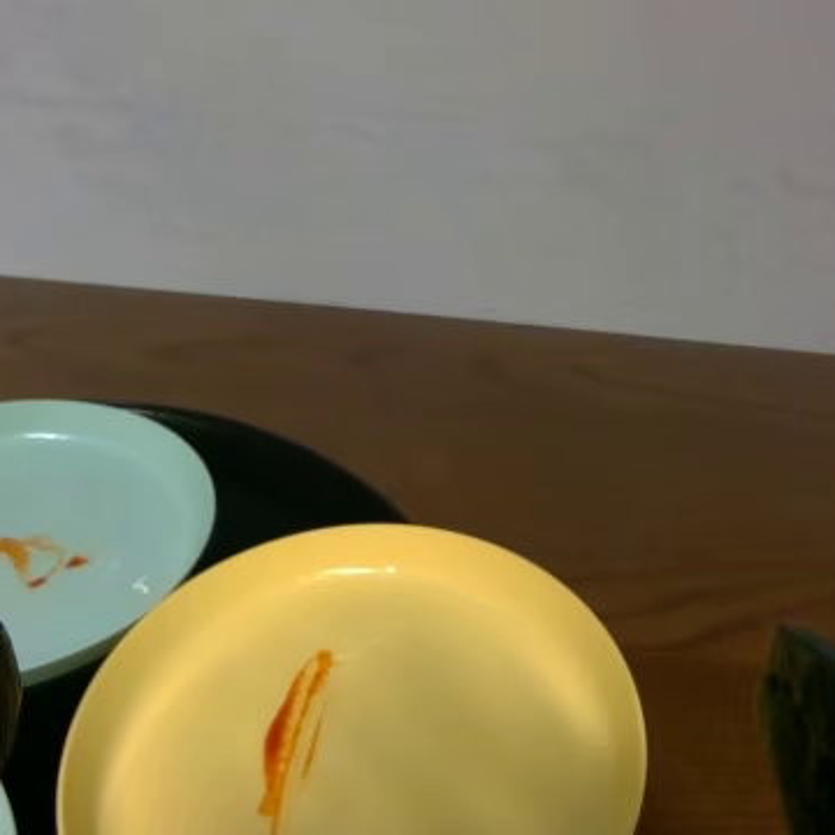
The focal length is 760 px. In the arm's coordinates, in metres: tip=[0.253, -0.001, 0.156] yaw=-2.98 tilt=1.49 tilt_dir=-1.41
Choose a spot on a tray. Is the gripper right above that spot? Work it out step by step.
Tray: pixel (284, 490)
Spot straight below the gripper: below the picture
Error right in the picture: about -0.042 m
Error up in the picture: about 0.250 m
Picture right, in the arm's axes = (cos(yaw), sin(yaw)) = (cos(-2.98), sin(-2.98)) = (-0.987, -0.161)
Picture up, in the arm's axes = (-sin(yaw), cos(yaw)) = (0.161, -0.987)
Move = error right * picture right + error up * picture up = -0.042 * (-0.987, -0.161) + 0.250 * (0.161, -0.987) = (0.082, -0.240) m
New position = tip + move = (0.253, -0.001) + (0.082, -0.240) = (0.335, -0.241) m
Length of the move = sqrt(0.082^2 + (-0.240)^2) = 0.254 m
Lined up (within 0.02 m)? 0.254 >= 0.02, so no
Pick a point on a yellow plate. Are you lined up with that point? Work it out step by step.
Yellow plate: pixel (372, 685)
Spot straight below the gripper: below the picture
Error right in the picture: about 0.004 m
Error up in the picture: about 0.127 m
Picture right, in the arm's axes = (cos(yaw), sin(yaw)) = (cos(-2.98), sin(-2.98)) = (-0.987, -0.161)
Picture up, in the arm's axes = (-sin(yaw), cos(yaw)) = (0.161, -0.987)
Move = error right * picture right + error up * picture up = 0.004 * (-0.987, -0.161) + 0.127 * (0.161, -0.987) = (0.016, -0.126) m
New position = tip + move = (0.253, -0.001) + (0.016, -0.126) = (0.269, -0.127) m
Length of the move = sqrt(0.016^2 + (-0.126)^2) = 0.127 m
Lined up (within 0.02 m)? 0.127 >= 0.02, so no
